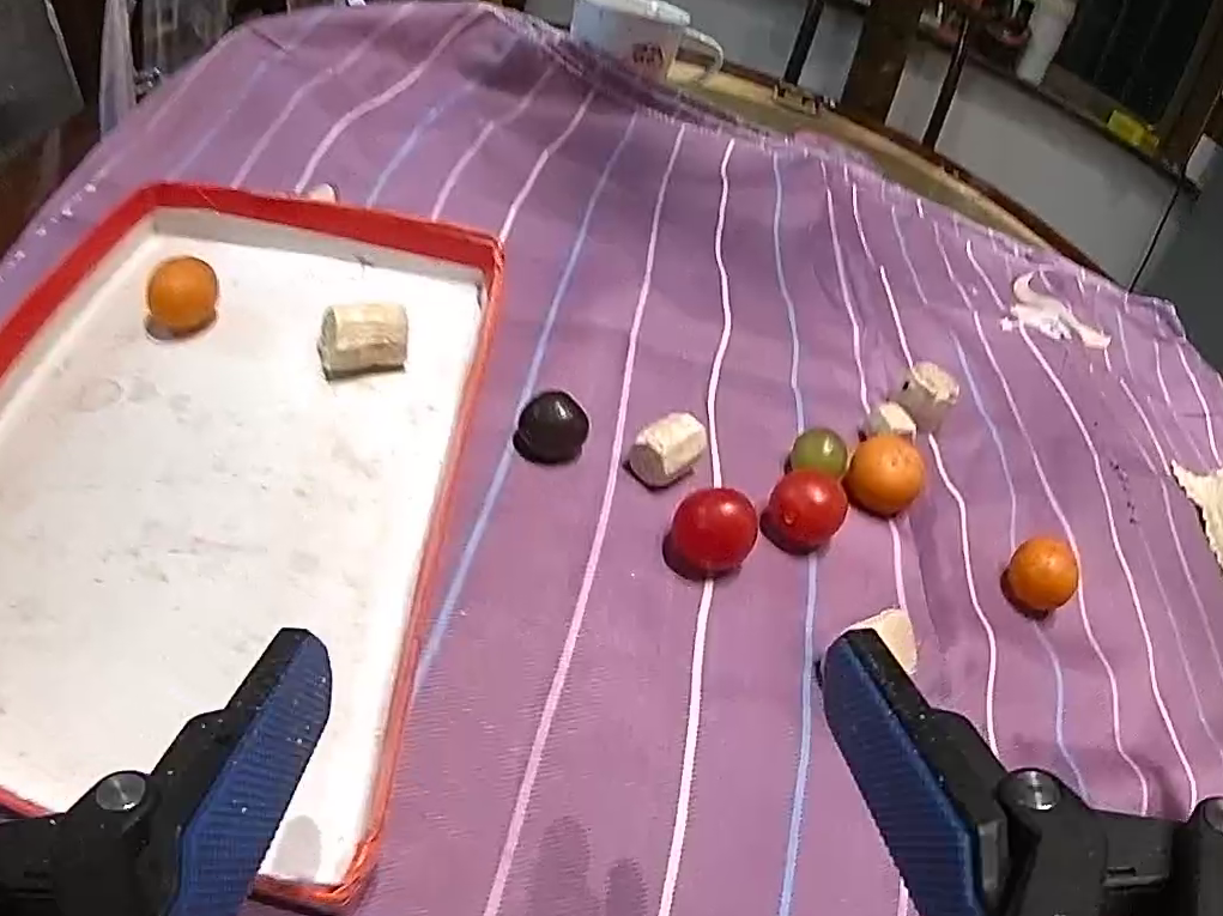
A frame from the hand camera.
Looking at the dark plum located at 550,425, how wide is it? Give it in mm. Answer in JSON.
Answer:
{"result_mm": 29}
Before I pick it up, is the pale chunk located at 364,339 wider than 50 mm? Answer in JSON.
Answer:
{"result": false}
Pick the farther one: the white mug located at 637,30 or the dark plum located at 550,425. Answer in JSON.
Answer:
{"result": "white mug"}
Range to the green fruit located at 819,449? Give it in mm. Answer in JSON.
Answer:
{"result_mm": 309}
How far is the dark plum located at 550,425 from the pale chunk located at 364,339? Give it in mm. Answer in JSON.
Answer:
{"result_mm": 84}
